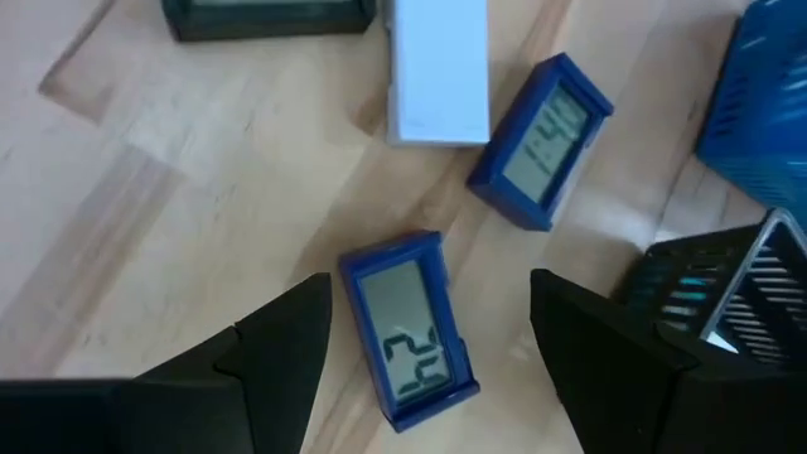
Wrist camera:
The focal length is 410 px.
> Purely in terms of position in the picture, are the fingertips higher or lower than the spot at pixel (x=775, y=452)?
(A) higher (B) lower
(A) higher
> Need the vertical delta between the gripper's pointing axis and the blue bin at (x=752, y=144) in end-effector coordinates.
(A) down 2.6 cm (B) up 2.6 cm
(B) up 2.6 cm
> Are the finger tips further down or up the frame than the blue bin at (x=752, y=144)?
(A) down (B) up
(A) down
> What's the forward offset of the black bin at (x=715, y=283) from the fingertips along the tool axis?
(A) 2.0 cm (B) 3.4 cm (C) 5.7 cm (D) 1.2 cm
(B) 3.4 cm
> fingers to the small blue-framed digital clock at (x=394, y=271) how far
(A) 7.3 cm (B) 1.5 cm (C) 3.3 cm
(C) 3.3 cm
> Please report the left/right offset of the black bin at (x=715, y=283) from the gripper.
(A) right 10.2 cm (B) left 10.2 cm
(A) right 10.2 cm
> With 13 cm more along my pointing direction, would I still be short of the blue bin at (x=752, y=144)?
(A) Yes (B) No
(B) No
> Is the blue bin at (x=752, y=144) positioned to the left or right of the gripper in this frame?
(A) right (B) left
(A) right
